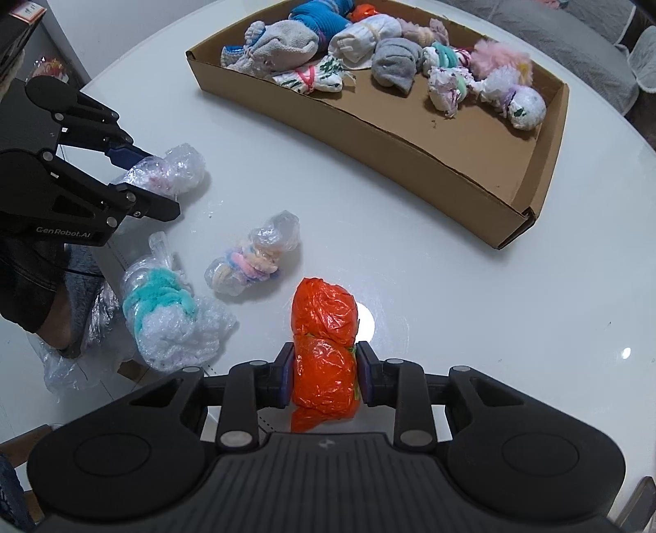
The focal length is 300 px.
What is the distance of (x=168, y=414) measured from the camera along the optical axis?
0.063 metres

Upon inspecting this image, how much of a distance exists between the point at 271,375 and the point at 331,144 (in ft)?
0.503

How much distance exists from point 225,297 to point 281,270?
0.114 ft

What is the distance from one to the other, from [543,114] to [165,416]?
10.97 inches

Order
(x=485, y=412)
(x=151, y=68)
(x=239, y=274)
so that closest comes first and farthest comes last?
(x=485, y=412) < (x=239, y=274) < (x=151, y=68)

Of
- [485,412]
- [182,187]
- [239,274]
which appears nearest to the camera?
[485,412]

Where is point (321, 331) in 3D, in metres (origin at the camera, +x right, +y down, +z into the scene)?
(0.001, 0.017, 0.126)

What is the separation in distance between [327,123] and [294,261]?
88 mm

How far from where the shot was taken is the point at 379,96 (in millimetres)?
209

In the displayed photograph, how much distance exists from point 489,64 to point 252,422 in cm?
27.2

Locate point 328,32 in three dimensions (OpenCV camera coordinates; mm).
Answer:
(8, -224, 208)

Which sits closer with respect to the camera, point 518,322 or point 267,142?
point 518,322

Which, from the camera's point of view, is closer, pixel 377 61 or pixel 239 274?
pixel 239 274

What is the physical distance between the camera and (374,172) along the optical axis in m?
0.186

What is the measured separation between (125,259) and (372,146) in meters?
0.177

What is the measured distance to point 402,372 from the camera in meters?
0.095

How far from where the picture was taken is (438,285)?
0.536ft

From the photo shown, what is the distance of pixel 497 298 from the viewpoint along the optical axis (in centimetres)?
15.8

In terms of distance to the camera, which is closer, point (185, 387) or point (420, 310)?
point (185, 387)

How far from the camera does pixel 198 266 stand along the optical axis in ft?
0.591

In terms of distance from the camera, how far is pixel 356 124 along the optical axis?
0.158 metres

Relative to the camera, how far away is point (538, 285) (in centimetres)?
15.8

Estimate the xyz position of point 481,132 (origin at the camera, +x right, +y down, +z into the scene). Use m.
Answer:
(0.122, -0.117, 0.193)
